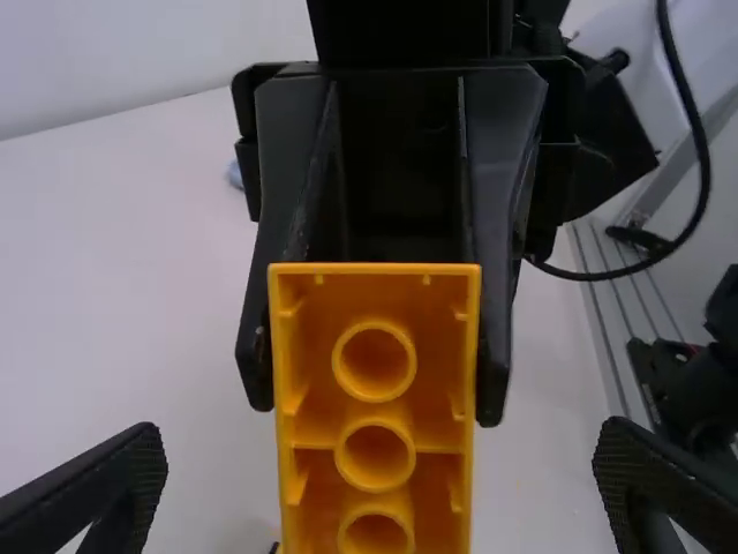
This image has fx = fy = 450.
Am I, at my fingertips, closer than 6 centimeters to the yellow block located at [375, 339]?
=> yes
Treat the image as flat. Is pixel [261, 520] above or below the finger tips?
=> below
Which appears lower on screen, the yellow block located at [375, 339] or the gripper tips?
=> the gripper tips
